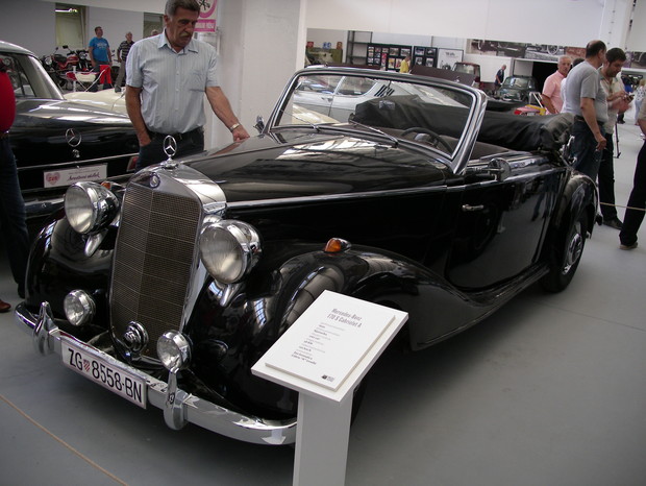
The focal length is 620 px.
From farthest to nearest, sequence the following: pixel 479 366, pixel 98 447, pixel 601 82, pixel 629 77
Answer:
1. pixel 629 77
2. pixel 601 82
3. pixel 479 366
4. pixel 98 447

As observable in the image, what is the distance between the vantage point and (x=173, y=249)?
2.49 m

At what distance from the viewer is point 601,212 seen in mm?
7105

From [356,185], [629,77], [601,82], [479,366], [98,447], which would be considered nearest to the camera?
[98,447]

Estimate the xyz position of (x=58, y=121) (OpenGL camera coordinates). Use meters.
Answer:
(-1.97, 0.91, -4.63)

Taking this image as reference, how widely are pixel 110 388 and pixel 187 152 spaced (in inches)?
84.1

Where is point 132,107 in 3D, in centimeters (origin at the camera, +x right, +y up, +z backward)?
(-124, 88, -405)

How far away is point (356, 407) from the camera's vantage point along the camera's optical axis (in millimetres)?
2520

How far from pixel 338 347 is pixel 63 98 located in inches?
178

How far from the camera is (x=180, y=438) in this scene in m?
2.58

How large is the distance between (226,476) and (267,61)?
203 inches

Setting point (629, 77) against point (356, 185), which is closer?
point (356, 185)

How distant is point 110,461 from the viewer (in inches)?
94.9

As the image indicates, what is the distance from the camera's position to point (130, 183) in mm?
2680

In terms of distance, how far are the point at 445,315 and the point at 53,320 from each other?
1.76m

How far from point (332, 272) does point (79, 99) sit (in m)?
6.25

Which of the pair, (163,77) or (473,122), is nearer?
(473,122)

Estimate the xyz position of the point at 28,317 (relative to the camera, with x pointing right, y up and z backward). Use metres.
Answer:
(-1.32, -0.33, -2.79)

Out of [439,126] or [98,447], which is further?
[439,126]

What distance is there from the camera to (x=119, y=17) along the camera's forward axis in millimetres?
20469

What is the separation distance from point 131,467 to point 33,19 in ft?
64.2

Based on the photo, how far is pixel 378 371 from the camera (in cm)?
333

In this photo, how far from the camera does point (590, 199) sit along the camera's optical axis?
15.9ft
